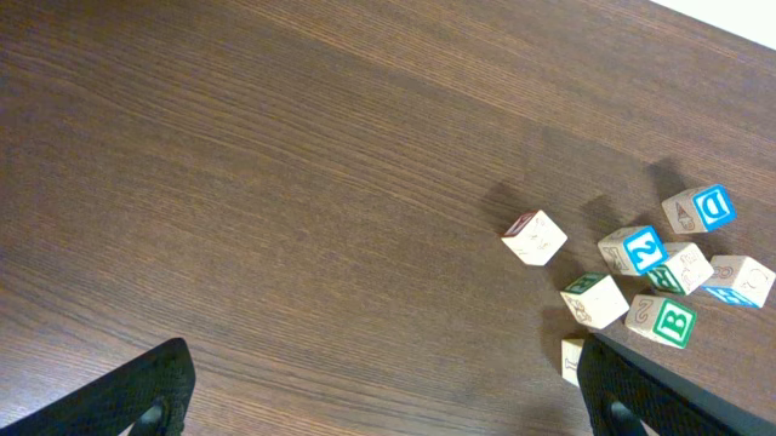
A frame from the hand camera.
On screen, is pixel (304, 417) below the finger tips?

yes

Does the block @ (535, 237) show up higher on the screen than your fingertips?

yes

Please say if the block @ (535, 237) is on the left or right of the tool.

right

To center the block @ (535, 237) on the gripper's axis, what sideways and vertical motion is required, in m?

right 0.11 / down 0.07

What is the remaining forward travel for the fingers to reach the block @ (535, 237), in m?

0.19

